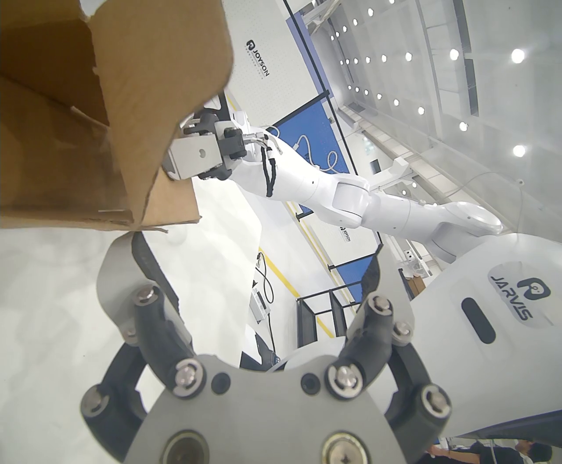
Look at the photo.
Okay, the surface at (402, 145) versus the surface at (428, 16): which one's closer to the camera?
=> the surface at (428, 16)
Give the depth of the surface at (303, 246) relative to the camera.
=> about 3.33 metres
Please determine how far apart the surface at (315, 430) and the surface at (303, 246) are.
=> about 3.33 metres
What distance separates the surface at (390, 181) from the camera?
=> about 5.34 metres
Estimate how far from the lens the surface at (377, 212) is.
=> about 0.46 metres
